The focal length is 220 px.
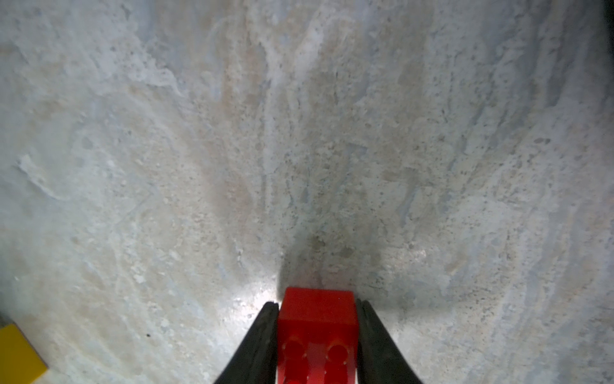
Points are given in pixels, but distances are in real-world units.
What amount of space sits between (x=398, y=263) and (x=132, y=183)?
4.93 inches

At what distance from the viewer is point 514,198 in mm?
88

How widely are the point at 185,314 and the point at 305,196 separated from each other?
0.084m

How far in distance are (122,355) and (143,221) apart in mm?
76

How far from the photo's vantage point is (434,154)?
0.287 ft

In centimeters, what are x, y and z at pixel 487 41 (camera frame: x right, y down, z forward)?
(6.4, -5.1, 7.9)

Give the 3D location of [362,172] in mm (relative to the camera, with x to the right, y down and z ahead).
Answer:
(21, -7, 90)

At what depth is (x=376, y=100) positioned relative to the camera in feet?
0.280

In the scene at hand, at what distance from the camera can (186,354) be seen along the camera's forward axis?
114mm

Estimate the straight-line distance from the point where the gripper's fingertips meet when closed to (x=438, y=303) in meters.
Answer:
0.056

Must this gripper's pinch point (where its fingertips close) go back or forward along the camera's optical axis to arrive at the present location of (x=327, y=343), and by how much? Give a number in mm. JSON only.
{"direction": "back", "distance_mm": 19}

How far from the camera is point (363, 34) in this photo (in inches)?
3.21

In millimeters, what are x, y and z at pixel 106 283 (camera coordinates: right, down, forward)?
(-106, 45, 110)

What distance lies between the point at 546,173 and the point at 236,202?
12.8cm

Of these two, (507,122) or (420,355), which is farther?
(420,355)

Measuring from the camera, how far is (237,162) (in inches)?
3.66

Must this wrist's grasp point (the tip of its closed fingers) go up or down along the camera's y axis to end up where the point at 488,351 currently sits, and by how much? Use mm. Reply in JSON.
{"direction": "down", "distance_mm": 21}

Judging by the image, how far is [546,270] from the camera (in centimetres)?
9.2

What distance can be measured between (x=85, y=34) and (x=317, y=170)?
0.350ft

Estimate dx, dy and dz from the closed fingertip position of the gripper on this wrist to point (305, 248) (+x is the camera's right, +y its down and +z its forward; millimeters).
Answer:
(-4, -26, 2)

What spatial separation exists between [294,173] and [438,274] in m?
0.076

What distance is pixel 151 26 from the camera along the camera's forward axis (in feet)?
0.282

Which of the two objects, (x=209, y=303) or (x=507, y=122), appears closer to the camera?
(x=507, y=122)

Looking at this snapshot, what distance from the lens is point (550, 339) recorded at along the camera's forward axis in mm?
98
